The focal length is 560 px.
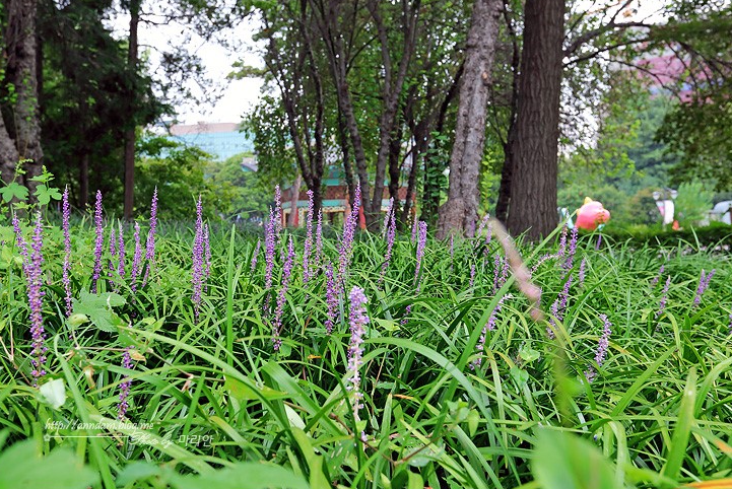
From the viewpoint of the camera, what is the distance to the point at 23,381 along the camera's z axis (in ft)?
4.88

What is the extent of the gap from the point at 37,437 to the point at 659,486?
1.14 metres

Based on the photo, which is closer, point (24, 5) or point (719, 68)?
point (24, 5)

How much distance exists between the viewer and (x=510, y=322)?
6.27ft

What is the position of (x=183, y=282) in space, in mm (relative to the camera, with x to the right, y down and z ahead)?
(-715, 149, 2192)

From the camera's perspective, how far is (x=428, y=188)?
9.77m

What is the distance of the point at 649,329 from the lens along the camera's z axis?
2.24 meters

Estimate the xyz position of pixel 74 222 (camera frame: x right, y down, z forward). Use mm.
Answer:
(-2651, -199, 5089)

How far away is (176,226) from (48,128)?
9.24 metres

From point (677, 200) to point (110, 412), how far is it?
44.6m

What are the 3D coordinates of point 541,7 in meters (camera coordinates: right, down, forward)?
(2.17, -2.93, 6.93)

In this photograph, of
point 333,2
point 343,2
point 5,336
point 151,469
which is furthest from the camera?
point 343,2

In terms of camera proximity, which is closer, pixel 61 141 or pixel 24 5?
pixel 24 5

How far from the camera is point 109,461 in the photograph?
107cm

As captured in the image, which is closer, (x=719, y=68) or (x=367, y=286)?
(x=367, y=286)

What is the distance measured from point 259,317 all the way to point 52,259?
1308mm

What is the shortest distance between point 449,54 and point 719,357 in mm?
13723

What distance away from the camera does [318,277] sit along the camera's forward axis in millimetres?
2374

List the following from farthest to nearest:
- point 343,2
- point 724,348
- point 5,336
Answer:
1. point 343,2
2. point 724,348
3. point 5,336

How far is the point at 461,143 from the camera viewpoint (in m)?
4.98

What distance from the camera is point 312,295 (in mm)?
1880

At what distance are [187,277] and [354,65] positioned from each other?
538 inches

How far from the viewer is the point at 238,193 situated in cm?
2307
